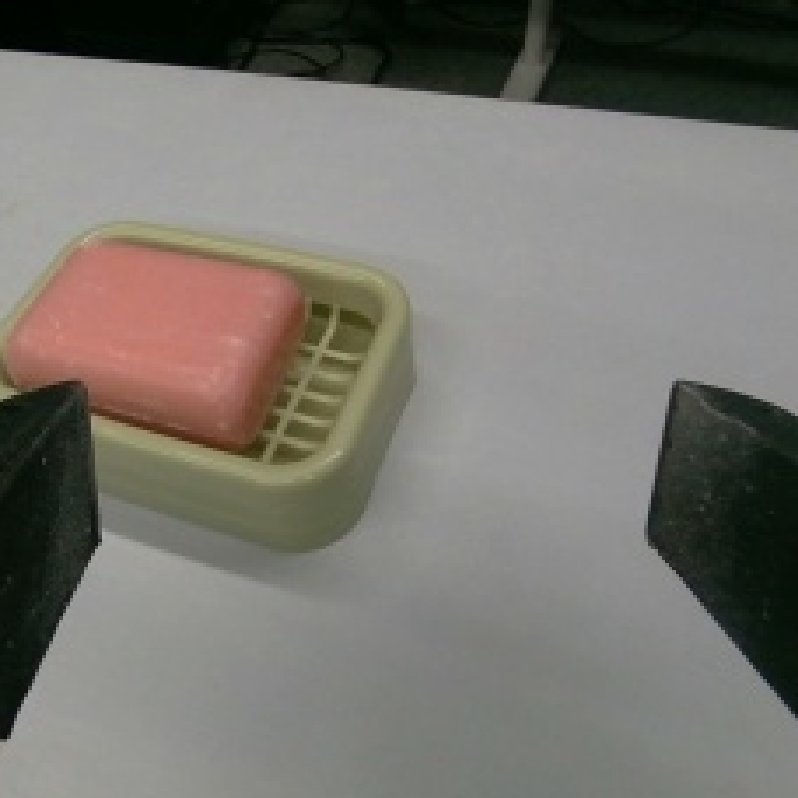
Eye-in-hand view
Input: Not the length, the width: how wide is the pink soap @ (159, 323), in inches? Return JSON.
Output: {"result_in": 2.1}
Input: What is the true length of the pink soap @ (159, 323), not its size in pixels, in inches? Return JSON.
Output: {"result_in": 3.0}
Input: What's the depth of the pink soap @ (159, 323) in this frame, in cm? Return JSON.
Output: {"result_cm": 21.4}
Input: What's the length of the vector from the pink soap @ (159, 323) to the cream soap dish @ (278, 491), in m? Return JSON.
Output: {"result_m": 0.059}
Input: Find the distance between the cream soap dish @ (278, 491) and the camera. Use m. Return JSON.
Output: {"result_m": 0.195}
